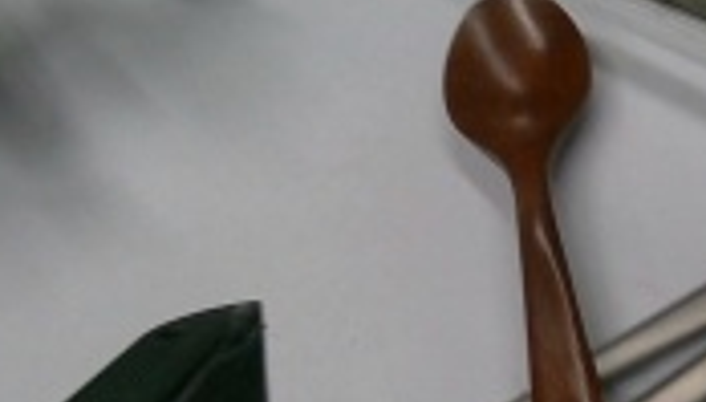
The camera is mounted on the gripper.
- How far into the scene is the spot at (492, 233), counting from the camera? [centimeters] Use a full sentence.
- From the viewpoint of this photo, the spot at (492, 233) is 22.0 cm away.
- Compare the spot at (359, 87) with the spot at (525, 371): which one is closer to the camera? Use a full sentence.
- Weighing the spot at (359, 87) against the spot at (525, 371) for camera distance, the nearer is the spot at (525, 371).
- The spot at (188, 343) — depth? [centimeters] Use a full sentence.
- The range from the camera to the spot at (188, 343) is 9.0 cm.
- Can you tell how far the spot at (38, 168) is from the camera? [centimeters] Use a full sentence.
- As far as I can tell, the spot at (38, 168) is 32.0 cm from the camera.
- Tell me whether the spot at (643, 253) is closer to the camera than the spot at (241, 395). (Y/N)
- N
